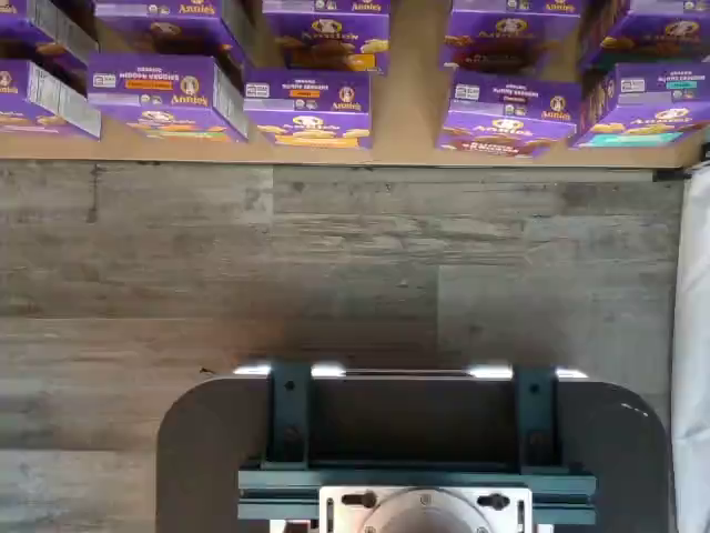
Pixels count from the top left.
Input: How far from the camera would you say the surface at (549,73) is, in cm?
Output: 91.1 centimetres.
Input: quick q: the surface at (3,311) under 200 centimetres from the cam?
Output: Yep.
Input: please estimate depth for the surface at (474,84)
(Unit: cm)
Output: 72.6 centimetres.
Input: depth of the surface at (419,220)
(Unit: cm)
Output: 99.2 centimetres.
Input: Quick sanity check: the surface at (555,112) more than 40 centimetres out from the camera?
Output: Yep.
